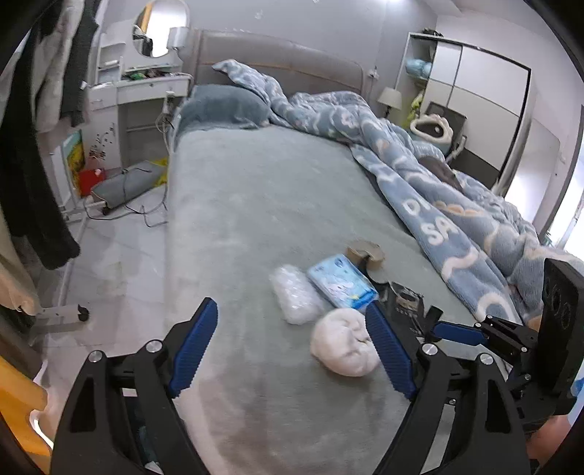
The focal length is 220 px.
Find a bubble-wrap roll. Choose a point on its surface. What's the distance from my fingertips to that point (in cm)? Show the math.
Where the fingertips would meet: pixel (290, 300), depth ≈ 13.1 cm
Bubble-wrap roll: pixel (294, 298), depth ≈ 20.6 cm
Forward = object depth − fingertip depth = 20.6 − 13.1 = 7.5 cm
Right of the fingertips ≈ 0.4 cm
Down from the fingertips ≈ 1.8 cm
Distance = √(forward² + right² + down²) = √(7.5² + 0.4² + 1.8²) = 7.7 cm
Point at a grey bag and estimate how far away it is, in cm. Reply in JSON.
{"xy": [123, 182], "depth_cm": 97.1}
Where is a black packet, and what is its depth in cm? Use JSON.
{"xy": [403, 303], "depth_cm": 22.6}
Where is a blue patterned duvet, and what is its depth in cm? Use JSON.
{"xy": [419, 171], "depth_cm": 49.0}
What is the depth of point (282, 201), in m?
0.393
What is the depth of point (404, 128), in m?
2.133
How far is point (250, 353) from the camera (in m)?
0.181
